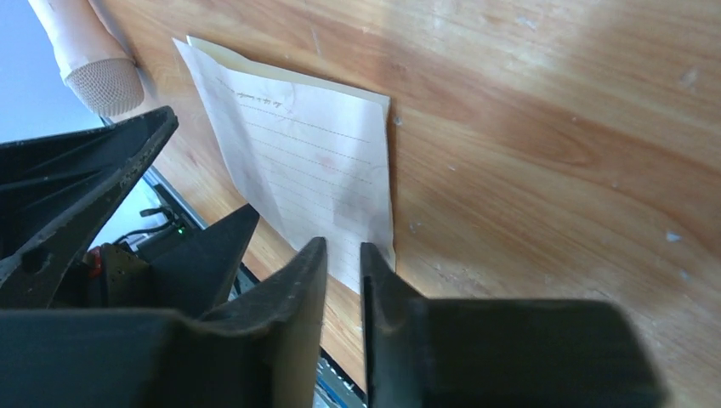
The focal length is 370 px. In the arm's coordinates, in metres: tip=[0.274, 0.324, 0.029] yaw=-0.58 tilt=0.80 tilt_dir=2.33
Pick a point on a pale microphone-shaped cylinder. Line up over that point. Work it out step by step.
Pale microphone-shaped cylinder: pixel (99, 72)
Spot straight below the gripper: (361, 232)
Gap right in the picture ≈ -0.231 m
Gap up in the picture ≈ 0.016 m
Picture right, in the arm's axes = (cos(yaw), sin(yaw)) = (cos(-0.58), sin(-0.58)) = (0.836, -0.548)
Picture up, in the arm's axes = (-sin(yaw), cos(yaw)) = (0.548, 0.836)
Move = gap right × picture right + gap up × picture up = -0.231 × (0.836, -0.548) + 0.016 × (0.548, 0.836) = (-0.184, 0.140) m
Goal = tip + move = (0.274, 0.324) + (-0.184, 0.140) = (0.090, 0.464) m
Distance to move = √((-0.184)² + 0.140²) = 0.231 m
Lined up before moving (within 0.02 m)? 0.231 ≥ 0.02, so no
